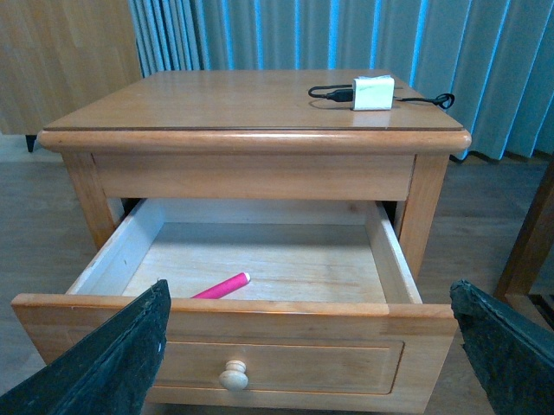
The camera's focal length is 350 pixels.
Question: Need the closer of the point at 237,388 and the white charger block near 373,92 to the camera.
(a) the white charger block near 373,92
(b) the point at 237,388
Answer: b

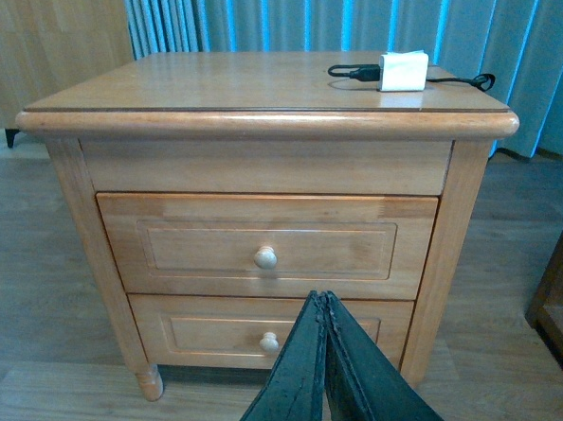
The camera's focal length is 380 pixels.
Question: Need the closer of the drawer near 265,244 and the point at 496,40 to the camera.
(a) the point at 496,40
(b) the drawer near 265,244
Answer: b

